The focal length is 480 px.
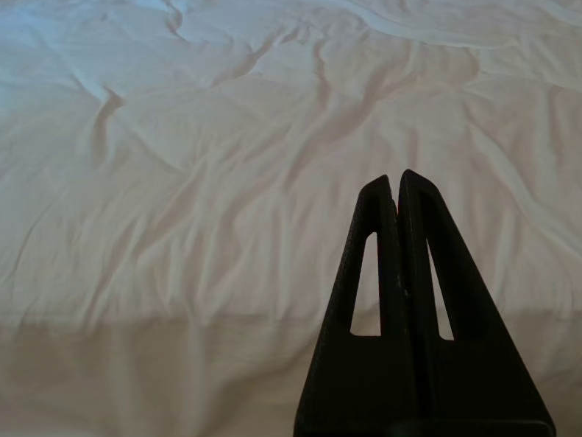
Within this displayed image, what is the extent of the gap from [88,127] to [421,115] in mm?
366

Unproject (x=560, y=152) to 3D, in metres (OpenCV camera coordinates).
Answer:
(0.263, -0.065, 0.434)

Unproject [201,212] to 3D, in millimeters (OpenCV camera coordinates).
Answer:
(-78, -6, 437)

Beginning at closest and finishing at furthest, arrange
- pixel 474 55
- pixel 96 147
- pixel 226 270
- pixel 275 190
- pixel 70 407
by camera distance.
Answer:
pixel 226 270, pixel 275 190, pixel 70 407, pixel 96 147, pixel 474 55

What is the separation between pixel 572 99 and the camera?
1.631ft

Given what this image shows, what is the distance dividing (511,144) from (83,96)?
501 millimetres

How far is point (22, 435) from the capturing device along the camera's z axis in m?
0.518

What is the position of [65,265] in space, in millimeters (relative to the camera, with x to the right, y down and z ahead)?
(-189, 40, 429)

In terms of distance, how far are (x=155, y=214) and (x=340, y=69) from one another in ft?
0.994

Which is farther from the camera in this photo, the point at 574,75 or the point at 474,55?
the point at 474,55

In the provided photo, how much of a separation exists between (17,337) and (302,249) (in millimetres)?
250

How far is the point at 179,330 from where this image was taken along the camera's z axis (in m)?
0.405

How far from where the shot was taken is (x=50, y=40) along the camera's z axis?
2.452 feet

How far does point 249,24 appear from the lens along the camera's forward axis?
0.735 metres

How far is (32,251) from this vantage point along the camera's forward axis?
440 millimetres

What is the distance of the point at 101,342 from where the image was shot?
421 mm

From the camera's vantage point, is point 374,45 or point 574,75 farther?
point 374,45

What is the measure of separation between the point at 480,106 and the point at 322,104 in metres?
0.177

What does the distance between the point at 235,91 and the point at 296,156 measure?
0.165m

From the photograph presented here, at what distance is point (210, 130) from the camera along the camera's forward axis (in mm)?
525

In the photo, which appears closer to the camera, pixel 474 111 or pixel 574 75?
pixel 474 111

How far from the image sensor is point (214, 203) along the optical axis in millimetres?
442

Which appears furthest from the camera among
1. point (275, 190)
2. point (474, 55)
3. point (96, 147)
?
point (474, 55)
